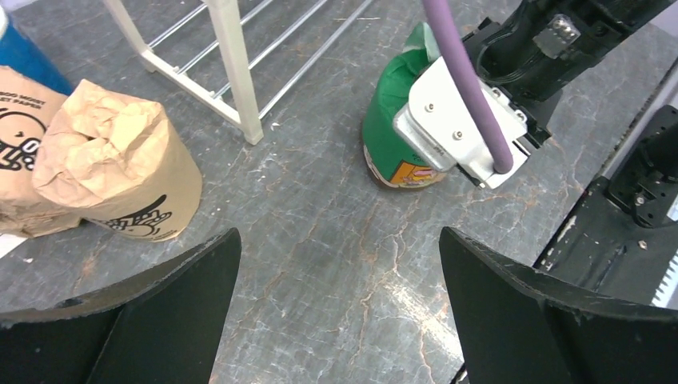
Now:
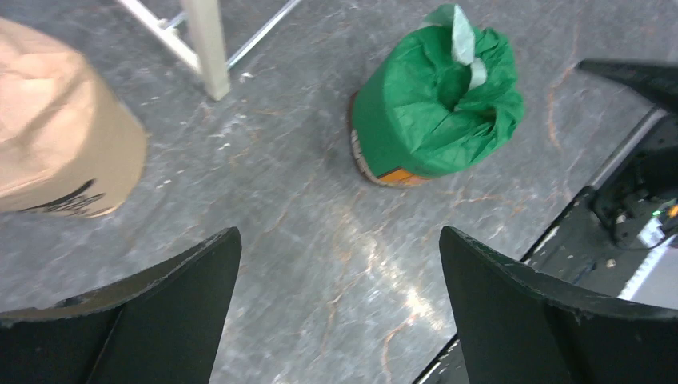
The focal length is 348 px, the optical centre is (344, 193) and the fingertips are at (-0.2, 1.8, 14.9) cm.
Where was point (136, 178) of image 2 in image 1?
[195, 207]
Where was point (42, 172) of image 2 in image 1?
[135, 180]
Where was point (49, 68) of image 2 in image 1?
[143, 109]
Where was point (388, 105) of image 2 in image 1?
[382, 106]
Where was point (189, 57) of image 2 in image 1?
[232, 114]
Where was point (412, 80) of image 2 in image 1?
[400, 87]
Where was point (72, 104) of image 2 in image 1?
[155, 134]
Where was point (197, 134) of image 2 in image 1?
[240, 171]
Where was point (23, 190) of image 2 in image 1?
[122, 194]
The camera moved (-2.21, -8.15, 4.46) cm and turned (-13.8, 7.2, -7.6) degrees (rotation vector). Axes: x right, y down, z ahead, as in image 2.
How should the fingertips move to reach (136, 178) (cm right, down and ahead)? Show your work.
In image 1: (195, 207)
Lens distortion: small
Without the rotation = (195, 207) rotated by (13.8, -7.2, 7.6) degrees = (140, 95)
Parallax in y = 95 - 178 = -83 px
Pixels from centre = 95 - 193 = -98 px
Depth = (focal length × move down - pixels from centre × move ahead) / parallax = (348 × (-8.15) - (-98) × 4.46) / (-83) = (-2836.2 - (-437.08)) / (-83) = -2399.12 / (-83) = 28.9 cm
Right of the camera ≈ -17.5 cm
Down from the camera ≈ -1.3 cm
From the fingertips = (right, down, depth) - fingertips = (-17.5, -1.3, 28.9) - (-0.2, 1.8, 14.9) = (-17.3, -3.1, 14.0) cm
Between the fingers? no
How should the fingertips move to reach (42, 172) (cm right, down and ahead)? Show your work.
In image 1: (135, 180)
Lens distortion: small
Without the rotation = (135, 180) rotated by (13.8, -7.2, 7.6) degrees = (67, 53)
Parallax in y = 53 - 172 = -119 px
Pixels from centre = 53 - 193 = -140 px
Depth = (focal length × move down - pixels from centre × move ahead) / parallax = (348 × (-8.15) - (-140) × 4.46) / (-119) = (-2836.2 - (-624.4)) / (-119) = -2211.8 / (-119) = 18.6 cm
Right of the camera ≈ -16.4 cm
Down from the camera ≈ -1.2 cm
From the fingertips = (right, down, depth) - fingertips = (-16.4, -1.2, 18.6) - (-0.2, 1.8, 14.9) = (-16.2, -3.0, 3.7) cm
Between the fingers? no
